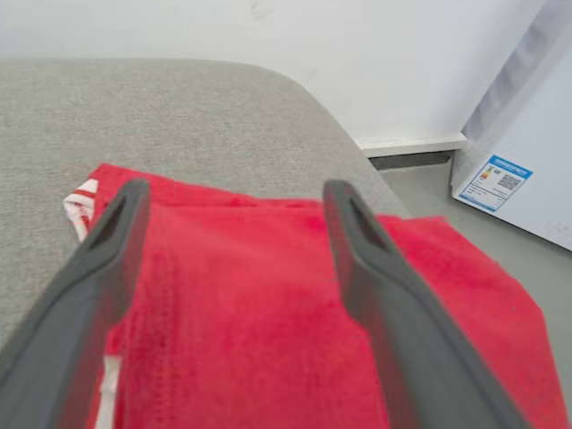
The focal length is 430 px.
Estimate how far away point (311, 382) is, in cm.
14.7
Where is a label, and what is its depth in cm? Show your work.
Pixel: (501, 175)
Endpoints: (476, 205), (512, 164)
Apparent size = √((512 - 476)² + (205 - 164)²) = 55 px
True size ≈ 10.6 cm
Distance = focal length × true size / apparent size = 430 × 10.6 / 55 = 82.9 cm
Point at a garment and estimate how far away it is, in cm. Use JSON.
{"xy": [249, 391], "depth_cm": 14.0}
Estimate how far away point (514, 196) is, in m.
0.807
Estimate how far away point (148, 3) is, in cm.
51.4
